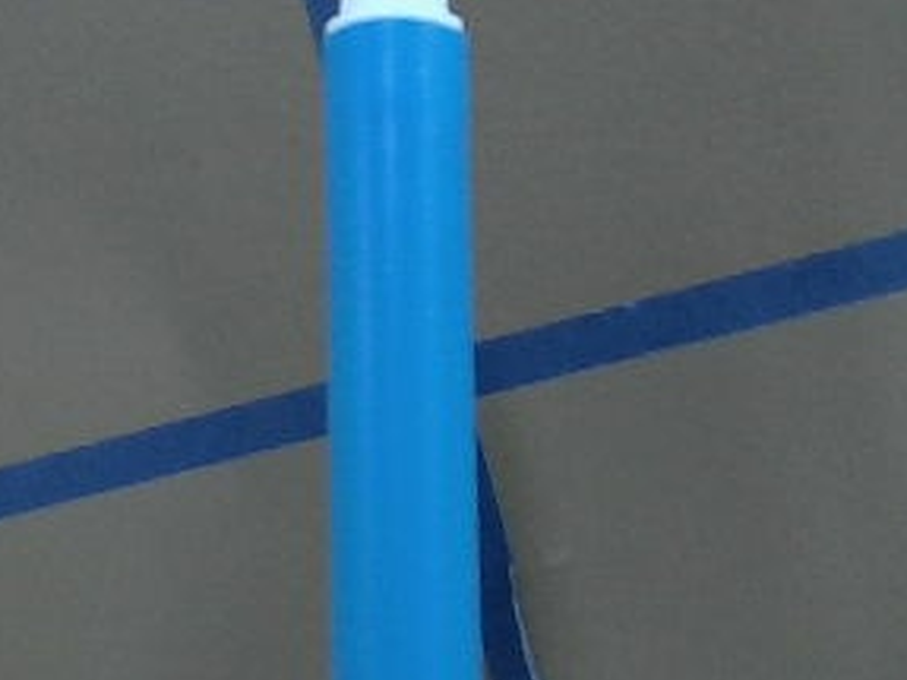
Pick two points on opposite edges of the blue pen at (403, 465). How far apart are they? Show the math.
Physical size ≈ 1.4 cm
Edge pixels: (333, 467), (472, 465)
Apparent size = √((472 - 333)² + (467 - 465)²) = 139 px
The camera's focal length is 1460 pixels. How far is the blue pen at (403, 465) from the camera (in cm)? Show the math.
Distance from the camera = focal length × physical size / apparent size = 1460 × 1.4 / 139 = 14.7 cm
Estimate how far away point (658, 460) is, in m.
0.263
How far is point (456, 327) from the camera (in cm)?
14.7
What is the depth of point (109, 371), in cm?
28.5
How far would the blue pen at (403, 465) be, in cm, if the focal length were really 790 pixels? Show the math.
Distance from the camera = focal length × physical size / apparent size = 790 × 1.4 / 139 = 8.0 cm
